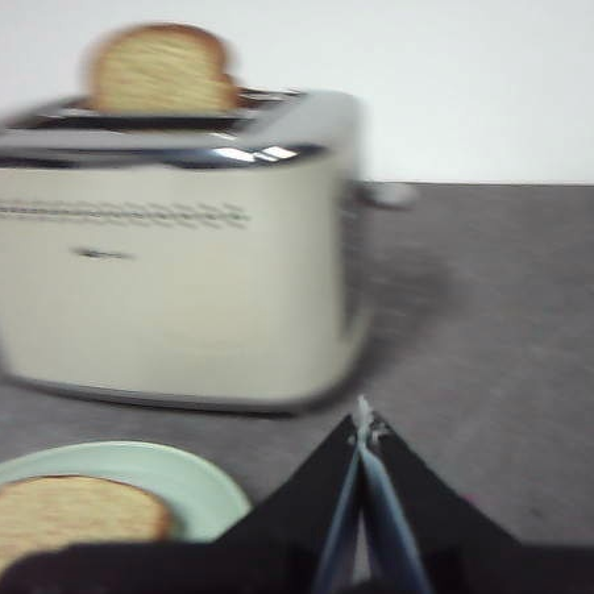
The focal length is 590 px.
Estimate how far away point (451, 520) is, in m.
0.086
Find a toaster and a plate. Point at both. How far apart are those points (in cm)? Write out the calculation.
Toaster: at (166, 260), depth ≈ 32.5 cm
Plate: at (204, 501), depth ≈ 31.9 cm
Difference across the image ≈ 13.2 cm
Depth difference = 32.5 - 31.9 = 0.6 cm
Total distance = √(difference across the image² + depth difference²) = √(13.2² + 0.6²) = 13.2 cm
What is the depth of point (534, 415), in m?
0.381
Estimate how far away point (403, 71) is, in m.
0.706
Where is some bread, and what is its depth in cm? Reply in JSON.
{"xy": [152, 66], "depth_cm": 38.0}
